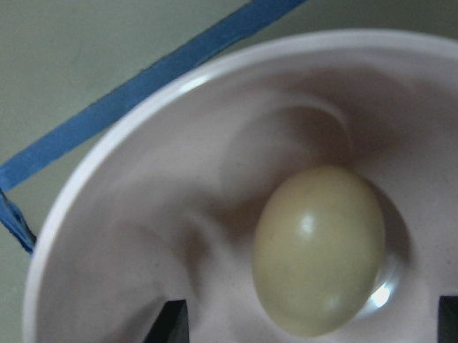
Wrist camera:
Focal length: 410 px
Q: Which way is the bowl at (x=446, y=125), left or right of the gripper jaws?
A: Right.
